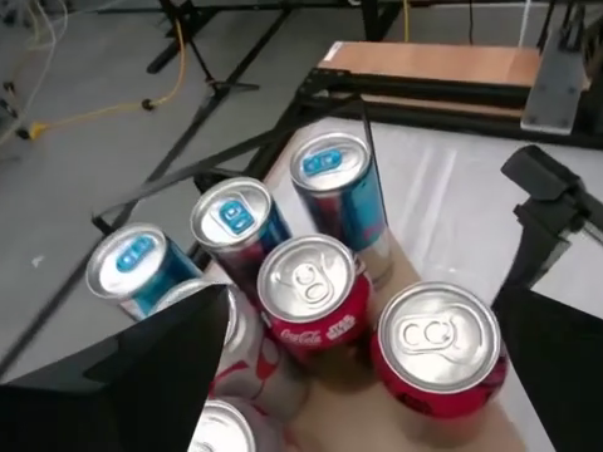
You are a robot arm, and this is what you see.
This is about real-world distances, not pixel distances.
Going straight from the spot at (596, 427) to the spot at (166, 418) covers 7.8 centimeters.
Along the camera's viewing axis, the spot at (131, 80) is 256.6 centimeters out.
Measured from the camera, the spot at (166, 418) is 7.6 centimeters away.
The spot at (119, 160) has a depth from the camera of 210.9 centimeters.
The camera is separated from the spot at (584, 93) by 40.8 centimeters.
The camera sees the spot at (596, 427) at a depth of 6.9 centimeters.
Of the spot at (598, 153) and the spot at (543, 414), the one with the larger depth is the spot at (598, 153).
